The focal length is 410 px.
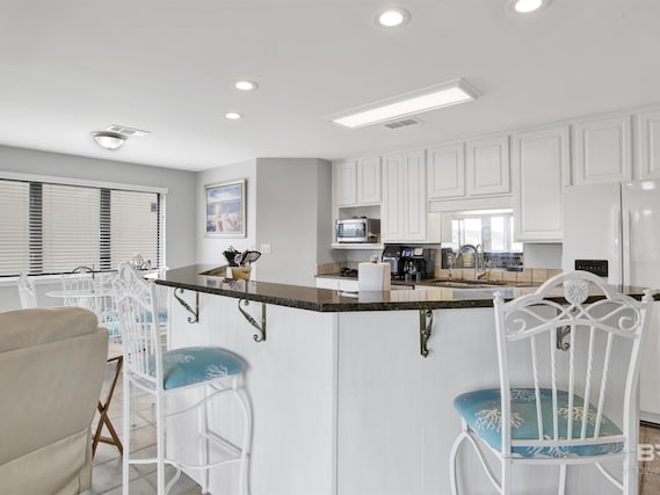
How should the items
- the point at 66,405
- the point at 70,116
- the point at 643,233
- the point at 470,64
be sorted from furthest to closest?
the point at 70,116 → the point at 643,233 → the point at 470,64 → the point at 66,405

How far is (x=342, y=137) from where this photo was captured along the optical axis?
3.95 metres

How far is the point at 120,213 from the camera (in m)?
5.33

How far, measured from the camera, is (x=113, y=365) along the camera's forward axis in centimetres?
453

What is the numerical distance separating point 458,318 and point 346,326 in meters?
0.43

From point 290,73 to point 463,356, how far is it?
6.24 ft

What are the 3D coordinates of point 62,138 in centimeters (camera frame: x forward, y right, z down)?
(408, -262, -107)

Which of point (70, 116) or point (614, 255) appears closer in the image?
point (614, 255)

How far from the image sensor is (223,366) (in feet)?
5.78

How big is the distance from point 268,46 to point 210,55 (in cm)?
34

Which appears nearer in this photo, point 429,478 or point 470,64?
point 429,478

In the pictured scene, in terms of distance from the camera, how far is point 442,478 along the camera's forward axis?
1.48m

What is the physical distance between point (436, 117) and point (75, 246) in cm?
435

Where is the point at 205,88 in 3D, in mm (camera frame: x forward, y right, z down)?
(2734, -822, -1055)

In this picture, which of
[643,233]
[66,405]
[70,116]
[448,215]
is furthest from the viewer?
[448,215]

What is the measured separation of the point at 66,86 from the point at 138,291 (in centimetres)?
183

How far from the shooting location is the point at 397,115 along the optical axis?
3193mm

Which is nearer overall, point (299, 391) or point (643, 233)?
point (299, 391)

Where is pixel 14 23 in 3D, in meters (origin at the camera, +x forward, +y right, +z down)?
(1.97, -1.48, -1.05)

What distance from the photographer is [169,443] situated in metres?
2.33

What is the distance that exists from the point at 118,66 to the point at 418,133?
2479mm

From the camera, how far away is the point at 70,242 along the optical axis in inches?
193

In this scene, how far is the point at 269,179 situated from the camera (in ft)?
16.2
